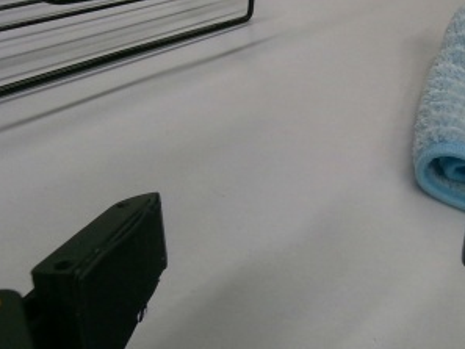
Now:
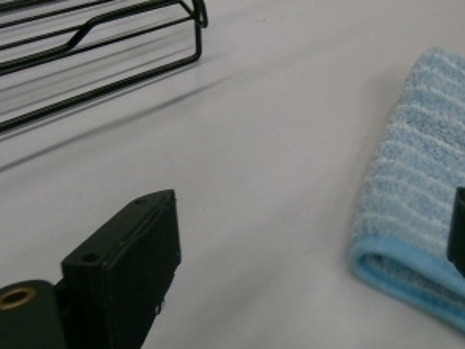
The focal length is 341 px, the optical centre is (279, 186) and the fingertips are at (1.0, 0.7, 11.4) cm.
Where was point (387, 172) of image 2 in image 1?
[441, 99]
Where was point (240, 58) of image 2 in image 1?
[287, 20]
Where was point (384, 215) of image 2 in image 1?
[447, 126]
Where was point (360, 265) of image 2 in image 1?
[425, 176]
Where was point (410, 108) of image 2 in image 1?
[455, 50]
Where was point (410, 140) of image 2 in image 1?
[458, 76]
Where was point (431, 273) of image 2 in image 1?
out of view
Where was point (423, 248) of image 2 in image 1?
out of view
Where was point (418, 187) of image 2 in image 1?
out of view
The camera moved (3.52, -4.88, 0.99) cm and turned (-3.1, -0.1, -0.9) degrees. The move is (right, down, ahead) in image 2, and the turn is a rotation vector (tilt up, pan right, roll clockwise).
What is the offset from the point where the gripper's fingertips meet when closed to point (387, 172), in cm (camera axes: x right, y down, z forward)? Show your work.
In image 1: (441, 99)
Lens distortion: small
With the camera's turn undone = (441, 99) rotated by (3.1, 0.1, 0.9) degrees = (446, 82)
Parallax in y = 82 - 172 = -90 px
Pixels from centre = 82 - 186 = -104 px
Depth = (focal length · move down - pixels from centre · move ahead) / parallax = (341 · (-4.88) - (-104) · 0.99) / (-90) = (-1664.08 - (-102.96)) / (-90) = -1561.12 / (-90) = 17.3 cm
Right of the camera = (x - centre x) · depth / focal length = (387 - 279) · 17.3 / 341 = 5.5 cm
Down from the camera = (y - centre y) · depth / focal length = (172 - 186) · 17.3 / 341 = -0.7 cm
Offset = (right, down, depth) - fingertips = (5.5, -0.7, 17.3) - (1.0, 0.7, 11.4) = (4.5, -1.4, 5.9) cm
Would closing now pinch that exact spot? no
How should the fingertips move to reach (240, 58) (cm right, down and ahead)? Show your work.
In image 1: (287, 20)
Lens distortion: small
With the camera's turn undone = (287, 20) rotated by (3.1, 0.1, 0.9) degrees = (291, -3)
Parallax in y = -3 - 58 = -61 px
Pixels from centre = -3 - 186 = -189 px
Depth = (focal length · move down - pixels from centre · move ahead) / parallax = (341 · (-4.88) - (-189) · 0.99) / (-61) = (-1664.08 - (-187.11)) / (-61) = -1476.97 / (-61) = 24.2 cm
Right of the camera = (x - centre x) · depth / focal length = (240 - 279) · 24.2 / 341 = -2.8 cm
Down from the camera = (y - centre y) · depth / focal length = (58 - 186) · 24.2 / 341 = -9.1 cm
Offset = (right, down, depth) - fingertips = (-2.8, -9.1, 24.2) - (1.0, 0.7, 11.4) = (-3.8, -9.8, 12.8) cm
Would closing now pinch that exact spot? no
